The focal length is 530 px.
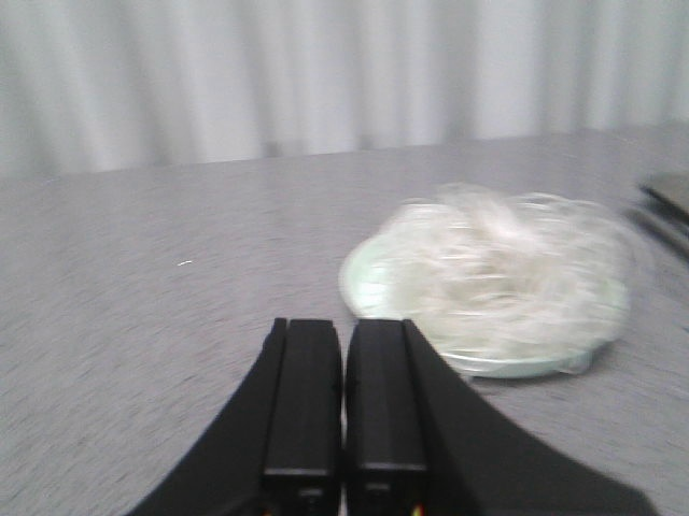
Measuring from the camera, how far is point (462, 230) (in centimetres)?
34.2

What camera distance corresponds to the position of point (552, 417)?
0.28 metres

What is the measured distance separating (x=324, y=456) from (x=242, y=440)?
0.01m

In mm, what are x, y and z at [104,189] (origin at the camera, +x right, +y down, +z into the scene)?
(-288, -53, 637)

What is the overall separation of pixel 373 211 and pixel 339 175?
11.9 cm

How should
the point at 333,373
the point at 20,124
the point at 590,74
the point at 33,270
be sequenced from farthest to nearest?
the point at 590,74
the point at 20,124
the point at 33,270
the point at 333,373

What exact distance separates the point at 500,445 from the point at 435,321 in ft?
0.81

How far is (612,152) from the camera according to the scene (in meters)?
0.66

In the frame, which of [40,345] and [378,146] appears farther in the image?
[378,146]

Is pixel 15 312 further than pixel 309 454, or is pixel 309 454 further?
pixel 15 312

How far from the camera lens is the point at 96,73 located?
0.65 meters

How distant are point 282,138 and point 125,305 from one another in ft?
1.32

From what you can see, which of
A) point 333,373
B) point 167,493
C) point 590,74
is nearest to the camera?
point 167,493

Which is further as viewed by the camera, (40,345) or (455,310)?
(40,345)

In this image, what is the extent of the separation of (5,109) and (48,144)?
2.51 inches

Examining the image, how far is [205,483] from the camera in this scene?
6.7 centimetres

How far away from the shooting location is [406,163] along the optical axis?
66.0cm

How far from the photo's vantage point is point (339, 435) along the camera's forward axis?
8.1 cm

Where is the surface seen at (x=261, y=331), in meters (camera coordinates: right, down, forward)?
(-0.058, 0.067, 0.360)

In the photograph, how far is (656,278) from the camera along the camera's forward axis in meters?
0.39

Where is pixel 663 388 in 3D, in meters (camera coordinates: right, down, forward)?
(0.176, 0.085, 0.294)

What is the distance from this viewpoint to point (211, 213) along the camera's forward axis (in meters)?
0.55

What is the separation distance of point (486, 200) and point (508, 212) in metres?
0.02
